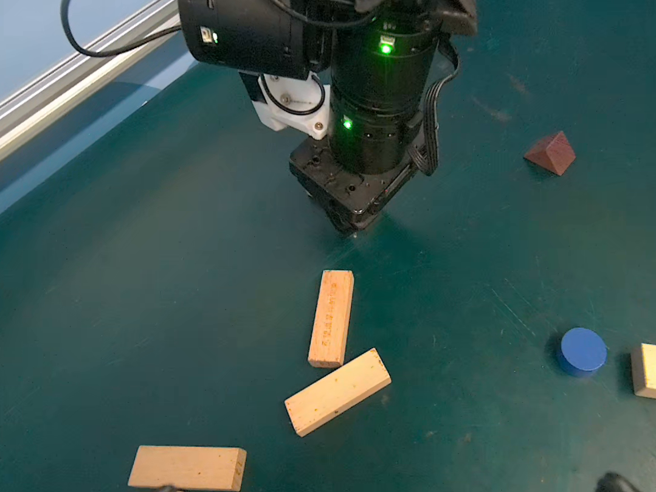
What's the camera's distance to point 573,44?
Estimated at 45.5 cm.
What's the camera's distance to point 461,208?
Estimated at 36.8 cm.
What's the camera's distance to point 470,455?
Estimated at 26.1 cm.
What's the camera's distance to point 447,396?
Estimated at 28.5 cm.
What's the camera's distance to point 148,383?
Estimated at 34.8 cm.
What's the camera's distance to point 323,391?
Estimated at 29.6 cm.
